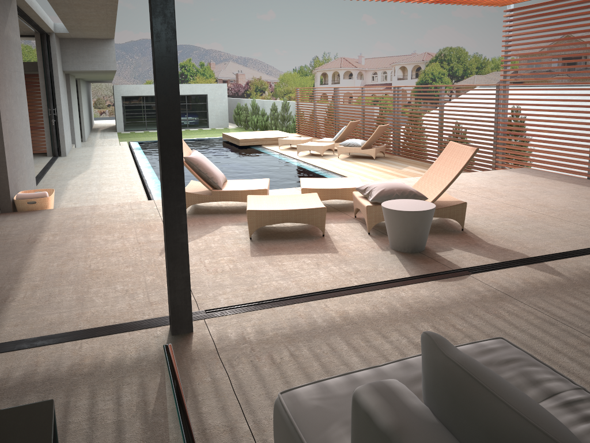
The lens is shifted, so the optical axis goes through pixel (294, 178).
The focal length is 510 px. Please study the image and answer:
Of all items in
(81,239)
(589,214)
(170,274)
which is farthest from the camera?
(589,214)

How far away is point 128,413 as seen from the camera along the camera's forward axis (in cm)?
227

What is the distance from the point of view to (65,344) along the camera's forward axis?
2909 millimetres

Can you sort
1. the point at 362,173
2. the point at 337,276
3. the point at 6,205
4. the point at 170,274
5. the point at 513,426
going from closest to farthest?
the point at 513,426, the point at 170,274, the point at 337,276, the point at 6,205, the point at 362,173

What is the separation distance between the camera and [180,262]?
2.93m

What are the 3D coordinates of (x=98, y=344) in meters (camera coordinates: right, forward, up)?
(-1.12, 2.90, -0.94)

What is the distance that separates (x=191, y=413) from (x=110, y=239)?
3.09m

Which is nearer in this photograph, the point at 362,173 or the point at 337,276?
the point at 337,276

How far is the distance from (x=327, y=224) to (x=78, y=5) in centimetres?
676

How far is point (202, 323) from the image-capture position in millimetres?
3136

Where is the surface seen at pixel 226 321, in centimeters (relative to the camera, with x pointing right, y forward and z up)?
(-43, 315, -88)

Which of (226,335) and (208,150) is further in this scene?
(208,150)

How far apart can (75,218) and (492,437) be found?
5758 mm

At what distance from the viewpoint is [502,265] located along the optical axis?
13.3ft

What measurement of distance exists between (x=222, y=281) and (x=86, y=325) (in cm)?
103

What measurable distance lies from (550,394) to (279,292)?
2.18 meters

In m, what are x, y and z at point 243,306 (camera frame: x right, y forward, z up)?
(-0.34, 3.37, -0.85)

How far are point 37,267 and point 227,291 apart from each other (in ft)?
5.75

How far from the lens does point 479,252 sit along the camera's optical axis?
4413 millimetres

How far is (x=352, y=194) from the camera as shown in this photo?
19.4 feet

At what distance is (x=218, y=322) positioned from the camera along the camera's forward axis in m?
3.14

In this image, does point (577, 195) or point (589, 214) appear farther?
point (577, 195)

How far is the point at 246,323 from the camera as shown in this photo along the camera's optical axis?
312 centimetres
